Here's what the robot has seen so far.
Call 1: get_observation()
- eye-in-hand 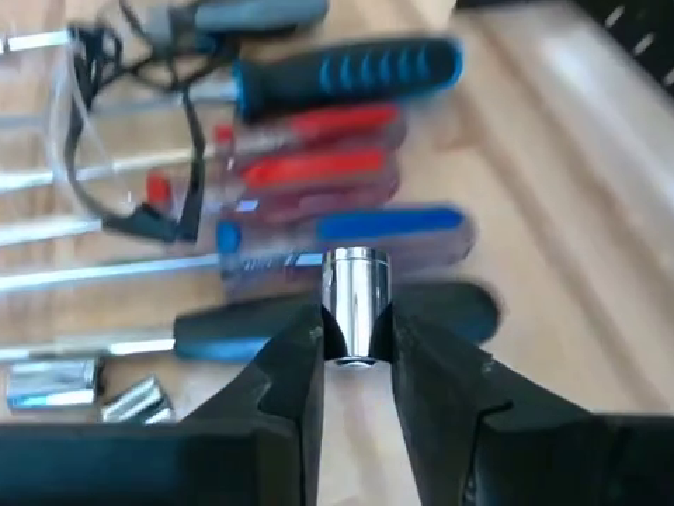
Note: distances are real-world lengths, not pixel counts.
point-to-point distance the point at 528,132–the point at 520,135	0.7 cm
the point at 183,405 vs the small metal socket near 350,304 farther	the point at 183,405
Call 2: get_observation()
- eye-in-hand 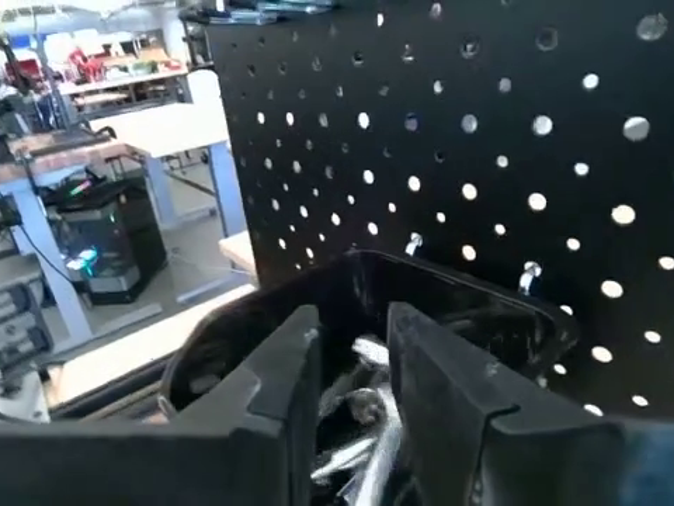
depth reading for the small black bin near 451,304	17.8 cm
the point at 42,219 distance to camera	167.8 cm
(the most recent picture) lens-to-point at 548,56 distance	13.7 cm
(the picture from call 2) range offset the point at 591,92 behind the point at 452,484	5.9 cm
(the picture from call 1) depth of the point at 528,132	26.5 cm
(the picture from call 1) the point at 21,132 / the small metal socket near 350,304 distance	18.8 cm
